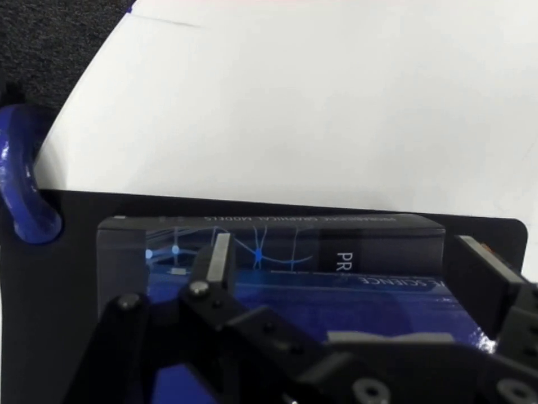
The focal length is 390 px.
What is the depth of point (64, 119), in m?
0.262
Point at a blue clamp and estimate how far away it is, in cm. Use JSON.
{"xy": [22, 121], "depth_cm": 24.9}
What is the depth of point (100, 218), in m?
0.273
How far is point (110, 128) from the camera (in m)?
0.268
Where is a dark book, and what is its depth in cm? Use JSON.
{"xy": [390, 244], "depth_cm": 27.1}
